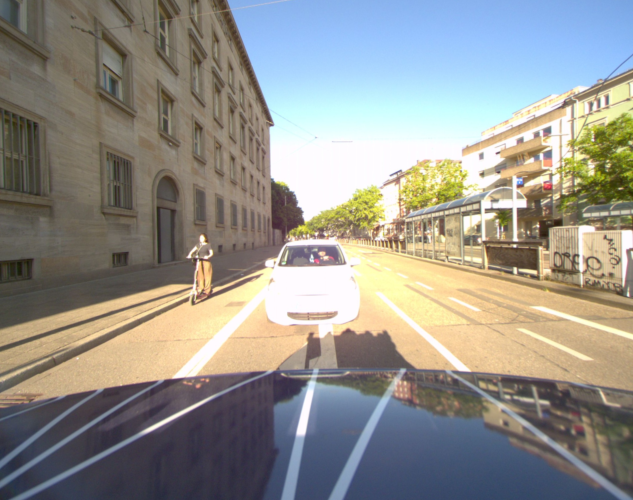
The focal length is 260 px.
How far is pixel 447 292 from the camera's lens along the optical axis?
7086 mm

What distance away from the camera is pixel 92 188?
8.47 meters

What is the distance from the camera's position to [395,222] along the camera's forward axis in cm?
6466

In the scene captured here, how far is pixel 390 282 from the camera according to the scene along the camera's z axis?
29.2ft

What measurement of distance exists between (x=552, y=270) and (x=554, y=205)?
3212 cm

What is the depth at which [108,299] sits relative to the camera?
6.81 m

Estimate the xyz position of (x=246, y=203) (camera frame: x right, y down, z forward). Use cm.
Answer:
(-730, -485, 2668)

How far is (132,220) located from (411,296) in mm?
10771

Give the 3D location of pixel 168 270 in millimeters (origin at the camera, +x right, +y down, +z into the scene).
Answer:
(-6886, 930, 12034)

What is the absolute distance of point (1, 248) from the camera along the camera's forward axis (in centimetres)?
608

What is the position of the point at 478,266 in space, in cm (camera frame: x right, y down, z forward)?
(719, 73, 1152)

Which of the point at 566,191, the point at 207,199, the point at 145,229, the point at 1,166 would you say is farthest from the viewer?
the point at 566,191

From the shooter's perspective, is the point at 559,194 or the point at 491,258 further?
the point at 559,194

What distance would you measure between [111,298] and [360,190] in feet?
212

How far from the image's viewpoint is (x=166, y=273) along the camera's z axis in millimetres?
11223

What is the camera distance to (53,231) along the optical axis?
727 centimetres

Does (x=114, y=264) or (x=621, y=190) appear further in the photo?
(x=621, y=190)

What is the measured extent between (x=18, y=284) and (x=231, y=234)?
1566 centimetres

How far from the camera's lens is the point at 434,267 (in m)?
12.4

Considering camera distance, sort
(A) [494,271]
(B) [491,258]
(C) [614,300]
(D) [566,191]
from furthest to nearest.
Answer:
1. (D) [566,191]
2. (A) [494,271]
3. (B) [491,258]
4. (C) [614,300]

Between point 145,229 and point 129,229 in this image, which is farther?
point 145,229

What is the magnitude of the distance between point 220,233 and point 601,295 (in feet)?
64.0

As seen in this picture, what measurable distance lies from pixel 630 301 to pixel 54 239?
1393 cm
